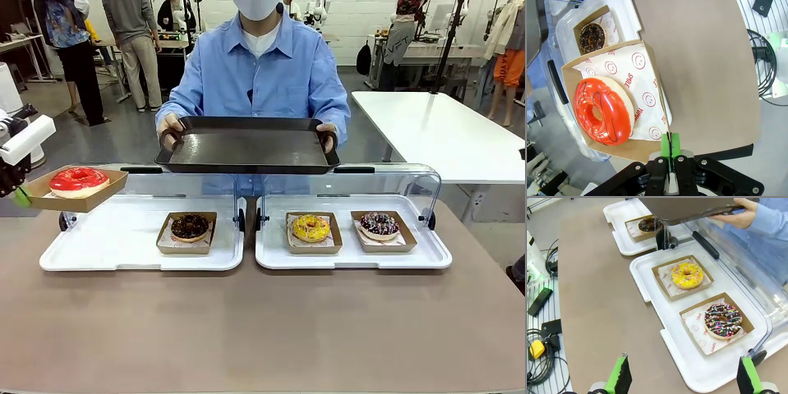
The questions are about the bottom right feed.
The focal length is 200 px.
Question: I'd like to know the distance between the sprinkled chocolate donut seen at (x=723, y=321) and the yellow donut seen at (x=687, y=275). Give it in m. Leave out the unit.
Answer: 0.180

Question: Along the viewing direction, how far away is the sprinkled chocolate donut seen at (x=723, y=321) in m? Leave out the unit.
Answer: 0.443

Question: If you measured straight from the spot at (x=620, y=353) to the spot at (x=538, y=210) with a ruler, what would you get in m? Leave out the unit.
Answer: 4.035

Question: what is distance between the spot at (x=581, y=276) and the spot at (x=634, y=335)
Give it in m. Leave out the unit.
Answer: 0.307

